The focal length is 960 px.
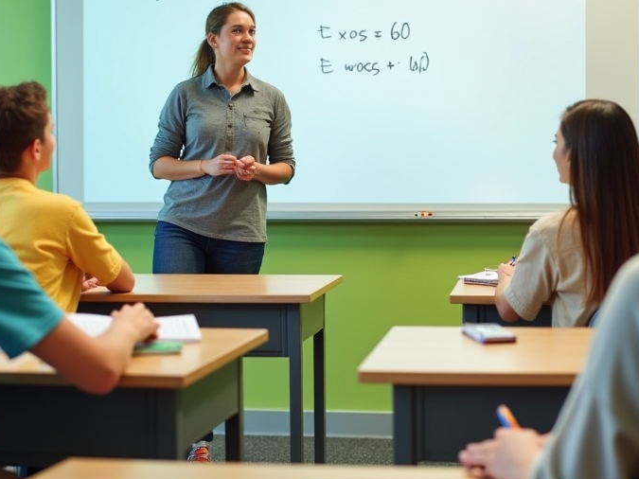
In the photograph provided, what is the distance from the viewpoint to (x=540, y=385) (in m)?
1.80

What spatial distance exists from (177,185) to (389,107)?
1058 mm

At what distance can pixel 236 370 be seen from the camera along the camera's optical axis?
214 centimetres

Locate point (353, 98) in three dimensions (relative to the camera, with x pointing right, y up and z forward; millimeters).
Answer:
(151, 622, 4239)

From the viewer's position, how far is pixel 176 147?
374cm

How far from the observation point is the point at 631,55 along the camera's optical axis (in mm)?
4034

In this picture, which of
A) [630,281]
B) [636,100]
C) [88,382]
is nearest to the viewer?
[630,281]

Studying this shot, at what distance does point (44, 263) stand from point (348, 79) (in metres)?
2.11

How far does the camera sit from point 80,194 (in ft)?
14.8

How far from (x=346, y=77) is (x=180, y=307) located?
1.71 meters

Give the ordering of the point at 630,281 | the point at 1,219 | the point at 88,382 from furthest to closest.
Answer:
the point at 1,219 > the point at 88,382 > the point at 630,281

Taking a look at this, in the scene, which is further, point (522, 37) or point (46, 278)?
point (522, 37)

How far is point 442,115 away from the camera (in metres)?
4.17

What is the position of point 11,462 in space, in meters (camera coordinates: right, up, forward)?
(-0.61, -0.44, 1.94)

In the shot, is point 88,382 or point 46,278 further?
point 46,278

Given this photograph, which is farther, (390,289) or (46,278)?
(390,289)

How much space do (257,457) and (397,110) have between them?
62.7 inches

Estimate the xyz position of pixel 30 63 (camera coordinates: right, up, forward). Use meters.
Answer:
(-1.36, 0.83, 4.56)

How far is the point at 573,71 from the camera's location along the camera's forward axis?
408cm

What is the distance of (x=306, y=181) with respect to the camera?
431 cm

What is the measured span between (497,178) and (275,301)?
65.6 inches

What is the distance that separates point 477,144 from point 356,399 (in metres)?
1.29

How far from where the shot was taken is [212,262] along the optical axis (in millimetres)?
3688
